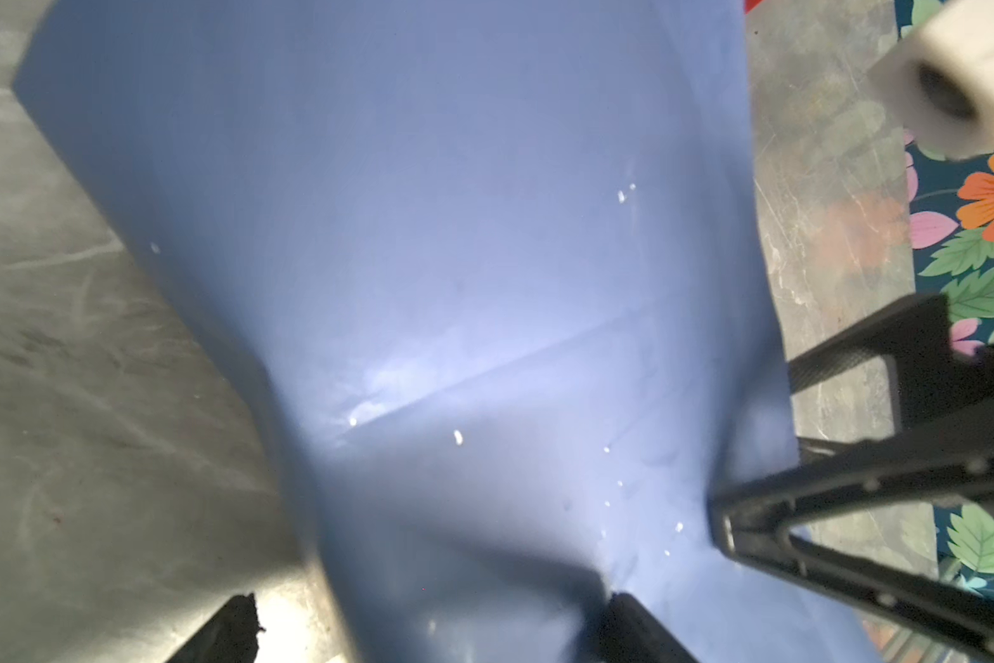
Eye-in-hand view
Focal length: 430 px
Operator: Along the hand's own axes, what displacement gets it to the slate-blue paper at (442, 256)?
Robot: Right 0.2 centimeters, then up 7.3 centimeters, then forward 0.7 centimeters
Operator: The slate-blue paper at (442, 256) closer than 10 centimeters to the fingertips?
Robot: Yep
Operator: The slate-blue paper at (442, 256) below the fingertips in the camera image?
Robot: Nope
